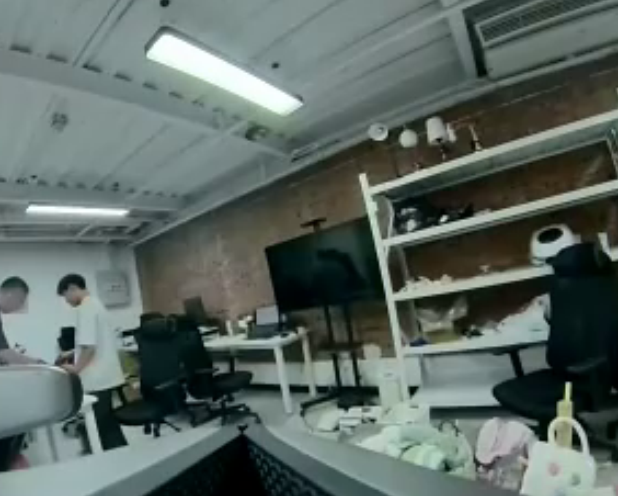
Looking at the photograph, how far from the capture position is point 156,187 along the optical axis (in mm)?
4008

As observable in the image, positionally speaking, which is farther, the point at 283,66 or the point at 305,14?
the point at 283,66

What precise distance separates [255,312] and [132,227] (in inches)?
117.81

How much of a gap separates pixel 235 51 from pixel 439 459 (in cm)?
253.2

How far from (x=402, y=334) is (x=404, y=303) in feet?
1.065

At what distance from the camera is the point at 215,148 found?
11.176 ft

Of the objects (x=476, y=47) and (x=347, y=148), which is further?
(x=347, y=148)

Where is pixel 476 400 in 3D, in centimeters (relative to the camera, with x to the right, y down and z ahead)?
(121.0, 104.5, 213.3)

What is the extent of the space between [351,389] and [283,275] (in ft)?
4.307

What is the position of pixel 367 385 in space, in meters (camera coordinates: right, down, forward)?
(0.602, 1.344, 3.144)

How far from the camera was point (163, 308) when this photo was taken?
493.1 centimetres

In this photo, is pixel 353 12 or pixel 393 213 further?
pixel 393 213

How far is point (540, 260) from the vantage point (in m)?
2.021

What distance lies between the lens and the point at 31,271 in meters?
3.877

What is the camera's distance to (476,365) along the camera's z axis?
8.534 ft

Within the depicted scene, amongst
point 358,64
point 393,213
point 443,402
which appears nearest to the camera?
point 443,402

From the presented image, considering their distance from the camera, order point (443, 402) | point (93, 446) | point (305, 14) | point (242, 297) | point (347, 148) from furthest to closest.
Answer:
point (242, 297)
point (347, 148)
point (443, 402)
point (305, 14)
point (93, 446)

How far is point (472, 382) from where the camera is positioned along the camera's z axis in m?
2.475

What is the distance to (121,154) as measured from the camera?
295.1 centimetres

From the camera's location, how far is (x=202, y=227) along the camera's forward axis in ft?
14.672

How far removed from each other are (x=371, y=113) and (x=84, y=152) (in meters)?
2.847

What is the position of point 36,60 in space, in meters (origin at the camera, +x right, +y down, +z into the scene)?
(-1.551, -1.154, 1.414)

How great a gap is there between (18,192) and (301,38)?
3.156 meters
